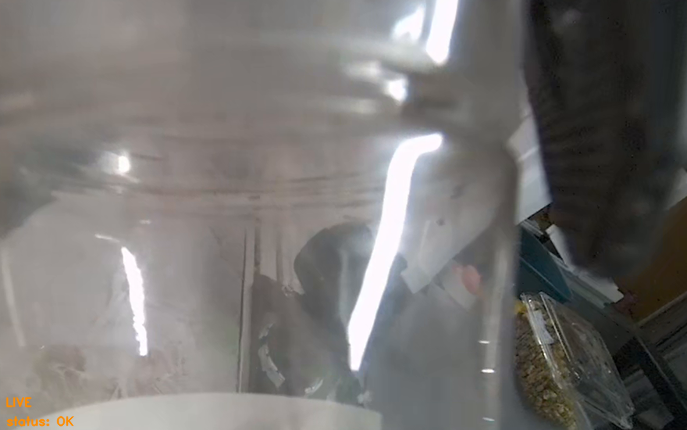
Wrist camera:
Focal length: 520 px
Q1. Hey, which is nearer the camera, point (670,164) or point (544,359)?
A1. Point (670,164).

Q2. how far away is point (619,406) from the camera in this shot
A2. Approx. 717 millimeters.

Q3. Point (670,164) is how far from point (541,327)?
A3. Approx. 755 millimeters.

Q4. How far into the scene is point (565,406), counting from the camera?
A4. Approx. 711 millimeters.

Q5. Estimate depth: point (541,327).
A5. Approx. 769 millimeters.

